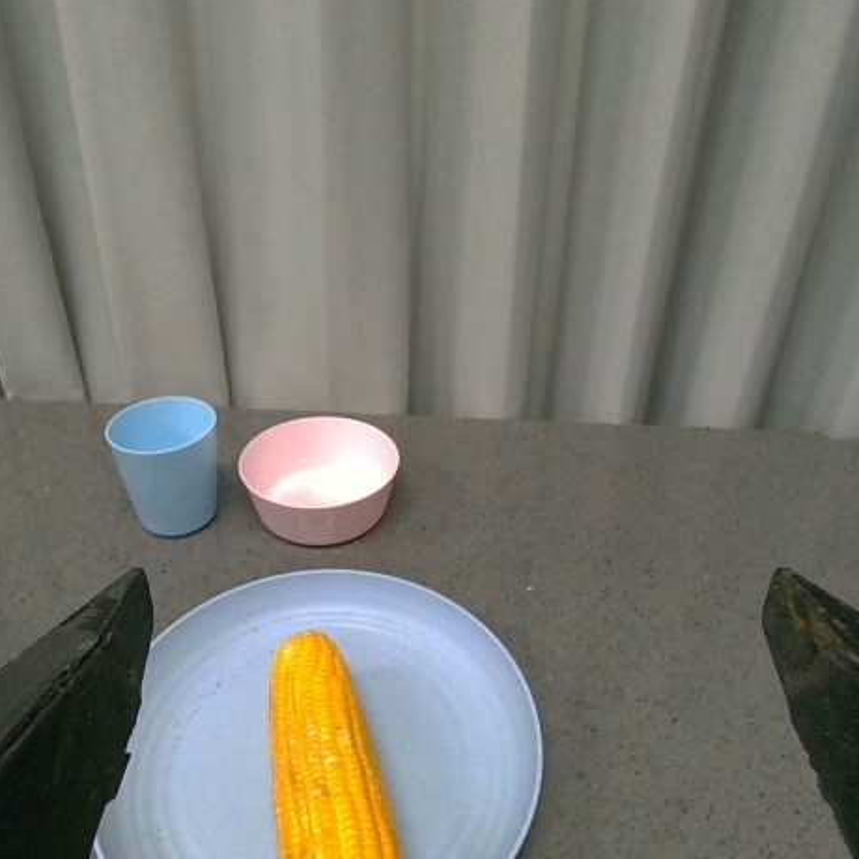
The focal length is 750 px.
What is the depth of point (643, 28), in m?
0.546
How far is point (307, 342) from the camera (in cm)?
67.5
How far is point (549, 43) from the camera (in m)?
0.555
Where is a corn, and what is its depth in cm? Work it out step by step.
Location: (329, 788)
Endpoints: (274, 754), (370, 742)
Apparent size = √((370 − 274)² + (754 − 742)²) = 97 px
Physical size ≈ 4.6 cm
Distance = focal length × physical size / apparent size = 750 × 4.6 / 97 = 35.6 cm
